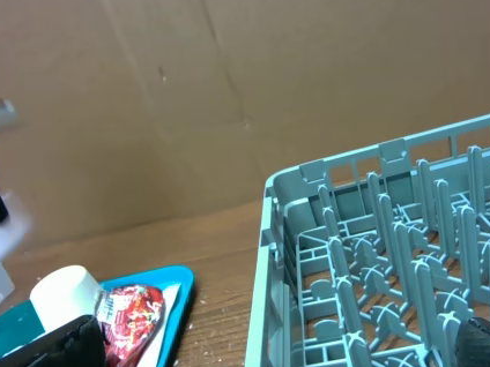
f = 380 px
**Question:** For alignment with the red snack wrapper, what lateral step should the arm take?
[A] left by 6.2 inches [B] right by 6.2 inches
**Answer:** [A]

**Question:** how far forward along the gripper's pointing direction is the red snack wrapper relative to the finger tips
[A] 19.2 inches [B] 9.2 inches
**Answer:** [B]

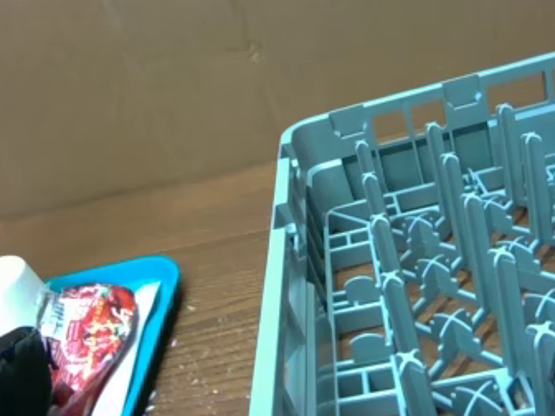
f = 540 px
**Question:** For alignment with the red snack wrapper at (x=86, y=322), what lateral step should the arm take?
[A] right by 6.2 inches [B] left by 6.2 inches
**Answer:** [B]

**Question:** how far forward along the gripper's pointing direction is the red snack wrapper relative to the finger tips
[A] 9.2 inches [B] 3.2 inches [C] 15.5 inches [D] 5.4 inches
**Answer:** [A]

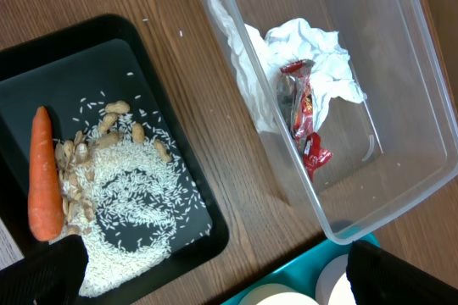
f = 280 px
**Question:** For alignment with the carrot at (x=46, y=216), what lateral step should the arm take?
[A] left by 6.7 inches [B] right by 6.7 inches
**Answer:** [A]

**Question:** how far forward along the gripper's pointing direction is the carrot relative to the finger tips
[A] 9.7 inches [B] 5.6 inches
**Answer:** [B]

